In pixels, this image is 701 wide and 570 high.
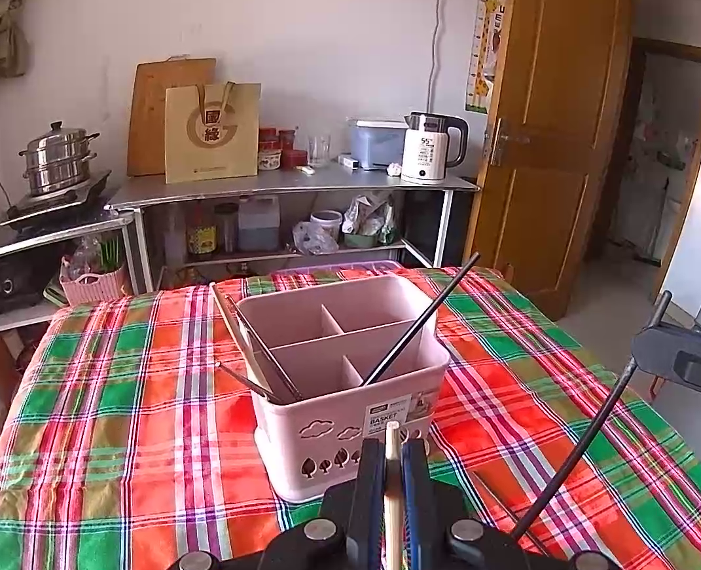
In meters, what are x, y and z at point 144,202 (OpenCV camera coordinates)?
(-0.592, -0.254, 1.039)

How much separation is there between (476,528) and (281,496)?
271 millimetres

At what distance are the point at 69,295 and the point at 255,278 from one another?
843 mm

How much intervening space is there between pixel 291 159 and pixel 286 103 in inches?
9.87

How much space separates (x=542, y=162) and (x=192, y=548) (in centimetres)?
163.8

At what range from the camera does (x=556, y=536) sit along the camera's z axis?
0.255 metres

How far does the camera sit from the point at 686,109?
228.3 centimetres

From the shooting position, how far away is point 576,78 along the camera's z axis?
4.287 feet

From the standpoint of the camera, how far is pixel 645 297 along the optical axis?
245.3 centimetres

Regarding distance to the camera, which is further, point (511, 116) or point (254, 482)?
point (511, 116)

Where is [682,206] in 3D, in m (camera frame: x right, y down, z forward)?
(2.264, -0.661, 2.072)

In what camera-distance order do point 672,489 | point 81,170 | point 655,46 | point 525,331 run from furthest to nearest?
point 655,46
point 81,170
point 525,331
point 672,489

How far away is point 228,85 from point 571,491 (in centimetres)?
132.1

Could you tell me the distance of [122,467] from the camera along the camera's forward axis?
0.300m

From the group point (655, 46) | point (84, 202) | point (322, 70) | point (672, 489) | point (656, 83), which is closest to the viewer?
point (672, 489)

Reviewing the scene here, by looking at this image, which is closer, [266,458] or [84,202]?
[266,458]

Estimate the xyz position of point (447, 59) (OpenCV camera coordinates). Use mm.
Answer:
(390, -1015, 1551)

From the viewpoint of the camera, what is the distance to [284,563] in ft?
0.206

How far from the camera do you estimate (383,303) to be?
35.6 cm

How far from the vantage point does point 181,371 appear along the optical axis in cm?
43.1

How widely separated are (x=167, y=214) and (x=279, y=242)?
17.95 inches

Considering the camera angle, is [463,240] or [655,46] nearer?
[463,240]

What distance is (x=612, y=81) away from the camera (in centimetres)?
139.5
